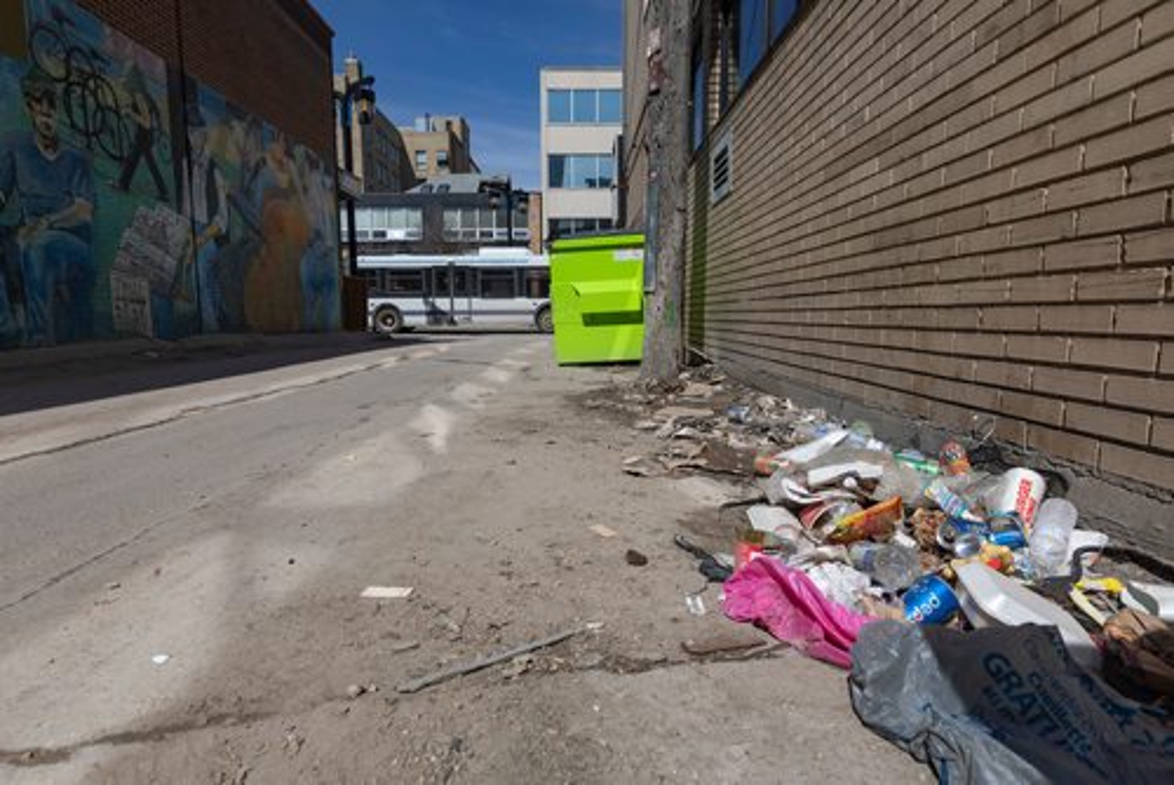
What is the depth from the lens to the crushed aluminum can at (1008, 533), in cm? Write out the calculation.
Opposite edges: (987, 535), (1025, 535)
True span parallel to the image plane: about 15.5 cm
Apparent span = 1025 - 987 = 38 px
Focal length: about 680 px
Distance from the camera = focal length * true span / apparent span = 680 * 15.5 / 38 = 277.4 cm
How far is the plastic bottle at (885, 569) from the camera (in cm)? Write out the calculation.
Opposite edges: (850, 562), (920, 562)
True span parallel to the image plane: about 27.9 cm
Apparent span = 920 - 850 = 70 px
Distance from the camera = focal length * true span / apparent span = 680 * 27.9 / 70 = 271.0 cm
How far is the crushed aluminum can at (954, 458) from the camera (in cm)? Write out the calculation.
Opposite edges: (954, 441), (954, 476)
True span parallel to the image plane: about 17.4 cm
Apparent span = 476 - 441 = 35 px
Distance from the camera = focal length * true span / apparent span = 680 * 17.4 / 35 = 338.1 cm
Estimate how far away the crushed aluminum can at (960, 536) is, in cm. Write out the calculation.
Opposite edges: (938, 532), (986, 532)
True span parallel to the image plane: about 19.6 cm
Apparent span = 986 - 938 = 48 px
Distance from the camera = focal length * true span / apparent span = 680 * 19.6 / 48 = 277.7 cm
